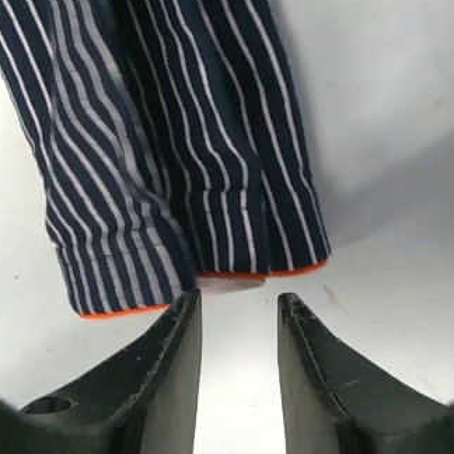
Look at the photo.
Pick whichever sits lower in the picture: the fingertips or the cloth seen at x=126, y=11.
The fingertips are lower in the picture.

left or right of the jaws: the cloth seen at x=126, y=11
It's left for the cloth seen at x=126, y=11.

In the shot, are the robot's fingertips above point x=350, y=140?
No.

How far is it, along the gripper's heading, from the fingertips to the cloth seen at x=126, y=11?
About 2.9 inches.

